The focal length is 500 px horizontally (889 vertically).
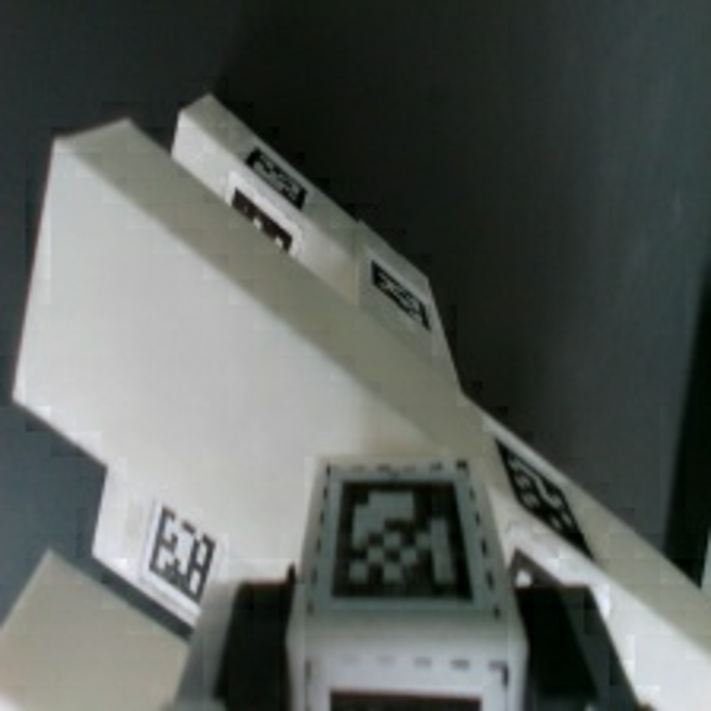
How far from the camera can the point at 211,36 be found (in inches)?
7.07

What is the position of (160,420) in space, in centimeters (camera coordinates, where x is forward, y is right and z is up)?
(9.7, -3.8, -0.8)

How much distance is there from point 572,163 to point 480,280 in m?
0.041

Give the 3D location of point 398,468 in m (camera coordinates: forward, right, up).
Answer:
(0.084, 0.006, -0.011)

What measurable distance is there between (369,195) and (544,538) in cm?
10.8

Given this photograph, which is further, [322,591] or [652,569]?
[652,569]

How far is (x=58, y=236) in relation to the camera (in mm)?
90

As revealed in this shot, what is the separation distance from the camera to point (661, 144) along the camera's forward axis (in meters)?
0.189

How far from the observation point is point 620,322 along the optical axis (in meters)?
0.200

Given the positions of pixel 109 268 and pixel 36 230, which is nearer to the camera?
pixel 109 268

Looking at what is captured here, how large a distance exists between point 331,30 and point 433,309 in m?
0.067

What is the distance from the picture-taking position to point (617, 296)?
198 mm

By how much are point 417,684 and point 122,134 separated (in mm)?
88

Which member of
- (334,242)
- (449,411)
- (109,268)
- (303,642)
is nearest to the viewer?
(303,642)

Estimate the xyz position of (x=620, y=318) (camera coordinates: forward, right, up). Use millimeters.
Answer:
(200, 103, 7)

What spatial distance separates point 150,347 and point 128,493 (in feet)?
0.324

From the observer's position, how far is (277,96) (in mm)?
184

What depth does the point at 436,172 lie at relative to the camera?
189 mm

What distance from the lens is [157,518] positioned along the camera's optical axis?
0.594 feet

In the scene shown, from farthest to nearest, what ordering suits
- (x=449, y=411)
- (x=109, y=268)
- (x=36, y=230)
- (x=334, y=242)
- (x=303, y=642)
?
(x=36, y=230)
(x=334, y=242)
(x=449, y=411)
(x=109, y=268)
(x=303, y=642)

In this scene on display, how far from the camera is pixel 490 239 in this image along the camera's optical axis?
194mm

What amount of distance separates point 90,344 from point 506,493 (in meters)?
0.083

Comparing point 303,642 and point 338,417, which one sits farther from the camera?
point 338,417
